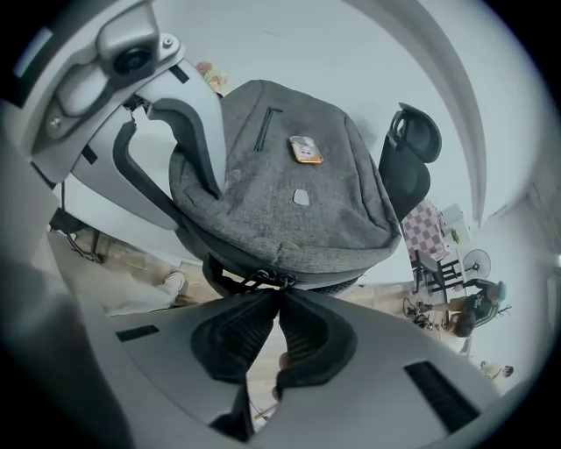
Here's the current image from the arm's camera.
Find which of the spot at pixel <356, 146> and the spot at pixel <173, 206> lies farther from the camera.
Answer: spot at pixel <356, 146>
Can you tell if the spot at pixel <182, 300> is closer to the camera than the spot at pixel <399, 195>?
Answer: No
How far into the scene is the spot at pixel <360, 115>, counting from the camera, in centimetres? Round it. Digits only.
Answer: 54
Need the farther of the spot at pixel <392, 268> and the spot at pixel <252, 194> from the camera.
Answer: spot at pixel <392, 268>
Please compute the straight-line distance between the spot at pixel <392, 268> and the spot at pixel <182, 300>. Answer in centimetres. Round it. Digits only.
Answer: 102
